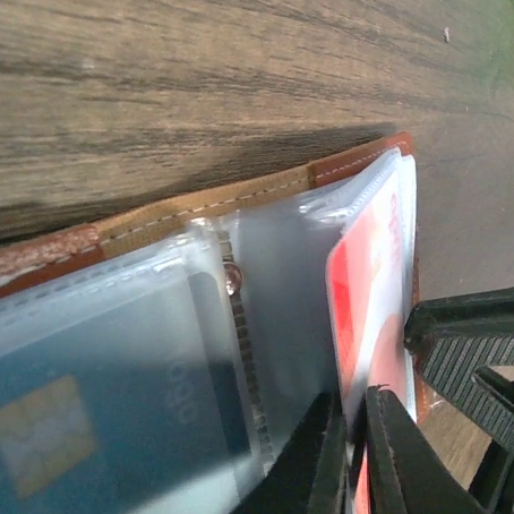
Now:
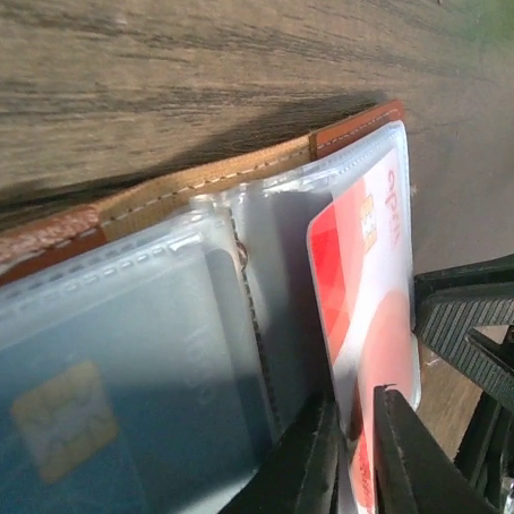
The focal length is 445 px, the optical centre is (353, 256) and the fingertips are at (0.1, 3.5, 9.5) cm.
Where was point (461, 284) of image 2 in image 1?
[468, 317]
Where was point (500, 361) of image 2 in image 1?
[512, 406]
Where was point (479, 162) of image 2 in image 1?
[491, 197]
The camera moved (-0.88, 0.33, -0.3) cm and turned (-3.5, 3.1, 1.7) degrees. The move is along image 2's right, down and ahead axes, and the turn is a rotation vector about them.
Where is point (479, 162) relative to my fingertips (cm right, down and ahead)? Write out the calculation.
Match in image 1: (491, 197)
Lens distortion: small
Without the rotation = (491, 197) rotated by (3.5, -3.1, -1.7) degrees = (464, 166)
Disparity in x = 464 - 479 = -15 px
Pixels from centre = 464 - 353 = 111 px
Depth = (focal length * move right - pixels from centre * move ahead) / disparity = (445 * (-0.88) - 111 * (-0.3)) / (-15) = (-391.6 - (-33.3)) / (-15) = -358.3 / (-15) = 23.9 cm
Right of the camera = (x - centre x) * depth / focal length = (479 - 353) * 23.9 / 445 = 6.8 cm
Down from the camera = (y - centre y) * depth / focal length = (162 - 256) * 23.9 / 445 = -5.0 cm
From the fingertips = (right, down, depth) - fingertips = (6.8, -5.0, 23.9) - (0.1, 3.5, 9.5) = (6.7, -8.5, 14.4) cm
Would closing now pinch that exact spot? no
